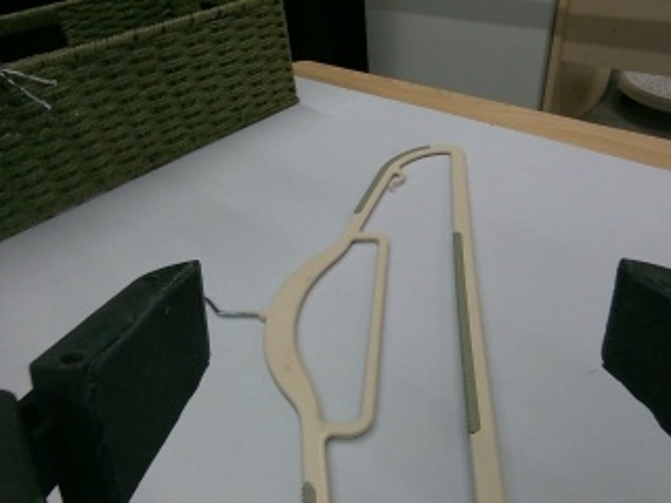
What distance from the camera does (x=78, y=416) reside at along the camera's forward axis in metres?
0.061

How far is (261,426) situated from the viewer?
8.93 inches

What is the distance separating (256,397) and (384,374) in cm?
6.8

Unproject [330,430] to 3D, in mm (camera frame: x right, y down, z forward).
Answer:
(-2, 85, 217)

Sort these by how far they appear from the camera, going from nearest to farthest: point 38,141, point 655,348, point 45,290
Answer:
point 655,348 → point 45,290 → point 38,141

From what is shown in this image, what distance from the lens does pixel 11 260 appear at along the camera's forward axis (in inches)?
14.49

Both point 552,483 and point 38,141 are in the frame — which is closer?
point 552,483

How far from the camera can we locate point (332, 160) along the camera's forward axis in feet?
1.394

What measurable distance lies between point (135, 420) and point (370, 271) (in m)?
0.239

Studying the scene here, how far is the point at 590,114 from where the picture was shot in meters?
1.683

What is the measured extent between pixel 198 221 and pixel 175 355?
1.011 ft

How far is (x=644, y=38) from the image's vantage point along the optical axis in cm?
115.9

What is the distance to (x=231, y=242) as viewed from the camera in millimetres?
348

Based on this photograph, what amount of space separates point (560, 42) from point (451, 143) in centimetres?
117.9

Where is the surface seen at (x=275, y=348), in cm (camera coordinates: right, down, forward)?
(-3.3, 5.5, 26.0)

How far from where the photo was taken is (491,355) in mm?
239

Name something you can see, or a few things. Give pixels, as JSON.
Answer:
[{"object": "hanger", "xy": [460, 275]}]

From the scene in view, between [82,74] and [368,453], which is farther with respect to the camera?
[82,74]
